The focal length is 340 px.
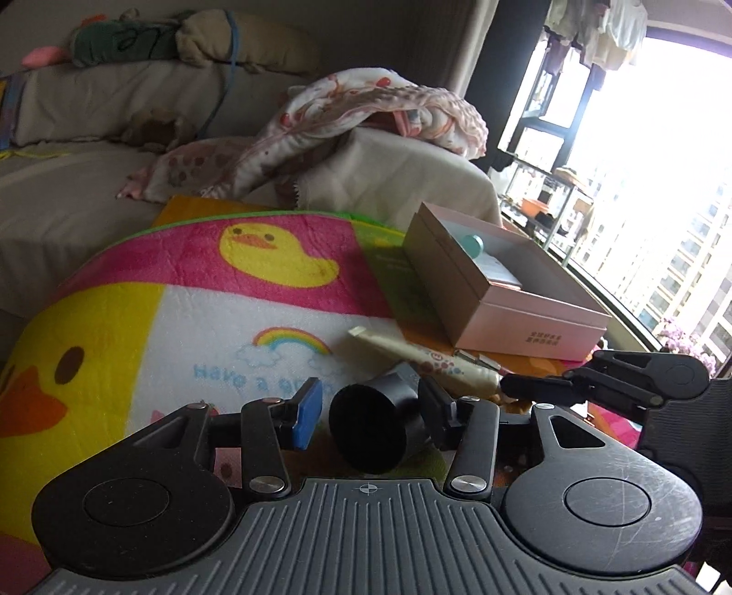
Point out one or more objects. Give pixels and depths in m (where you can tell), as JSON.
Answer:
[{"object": "duck-print mat", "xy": [182, 330], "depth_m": 0.200}, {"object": "patterned blanket", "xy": [347, 119], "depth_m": 0.444}, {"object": "cream tube", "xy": [426, 361], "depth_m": 0.228}, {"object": "black cylinder", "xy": [375, 427], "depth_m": 0.155}, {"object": "open pink box", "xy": [498, 293], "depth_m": 0.266}, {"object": "window", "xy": [649, 183]}]

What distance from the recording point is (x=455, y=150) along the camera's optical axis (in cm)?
57.1

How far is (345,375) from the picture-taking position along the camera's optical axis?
0.224 meters

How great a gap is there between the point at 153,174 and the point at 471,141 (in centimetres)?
60.6

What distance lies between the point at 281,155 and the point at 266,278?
0.263 meters

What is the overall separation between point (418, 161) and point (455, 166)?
0.211 feet

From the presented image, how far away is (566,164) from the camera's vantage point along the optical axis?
2.249 m

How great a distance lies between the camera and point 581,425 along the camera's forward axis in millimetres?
76

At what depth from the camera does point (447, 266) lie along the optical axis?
1.071ft

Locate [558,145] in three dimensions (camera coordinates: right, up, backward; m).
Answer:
(1.621, 1.330, -2.359)

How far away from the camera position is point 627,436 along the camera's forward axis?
256 millimetres

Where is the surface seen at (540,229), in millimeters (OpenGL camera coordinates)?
(1238, 514, -2187)

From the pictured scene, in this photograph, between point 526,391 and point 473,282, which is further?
point 473,282

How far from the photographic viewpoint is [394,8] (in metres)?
0.840

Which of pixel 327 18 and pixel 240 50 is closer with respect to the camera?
pixel 240 50

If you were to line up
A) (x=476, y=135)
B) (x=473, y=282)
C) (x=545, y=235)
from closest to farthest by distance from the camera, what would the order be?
(x=473, y=282)
(x=476, y=135)
(x=545, y=235)

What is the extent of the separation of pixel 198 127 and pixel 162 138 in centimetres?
18.3

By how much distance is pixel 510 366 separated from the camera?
0.298 metres
